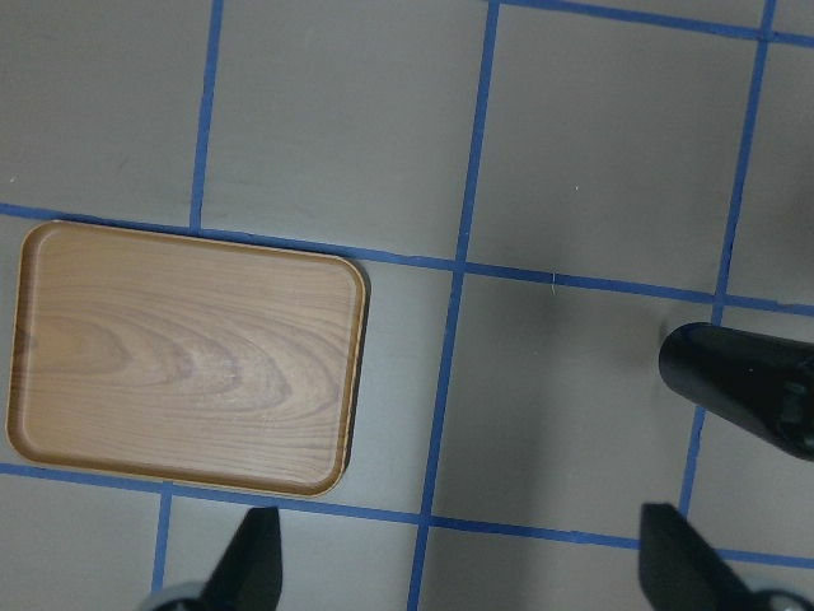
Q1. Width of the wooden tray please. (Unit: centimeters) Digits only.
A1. 31.2

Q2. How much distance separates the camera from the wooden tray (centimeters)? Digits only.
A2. 53.8

